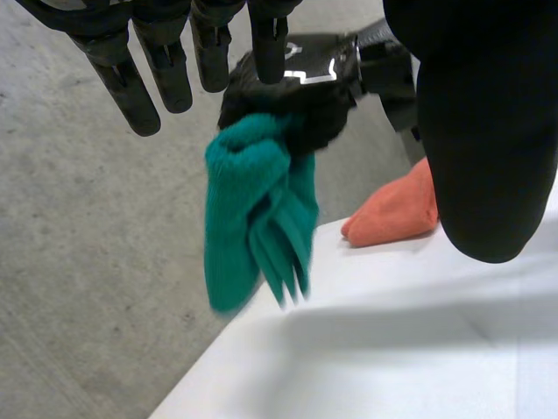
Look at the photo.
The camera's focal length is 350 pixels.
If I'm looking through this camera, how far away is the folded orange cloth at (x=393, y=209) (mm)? around 638 millimeters
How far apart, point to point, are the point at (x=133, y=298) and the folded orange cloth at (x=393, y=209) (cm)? around 50.4 centimeters
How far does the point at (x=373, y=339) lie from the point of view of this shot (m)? around 0.437 meters
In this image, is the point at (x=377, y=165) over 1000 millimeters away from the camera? yes
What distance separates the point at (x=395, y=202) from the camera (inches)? around 25.4 inches
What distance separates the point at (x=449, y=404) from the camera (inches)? around 12.2 inches
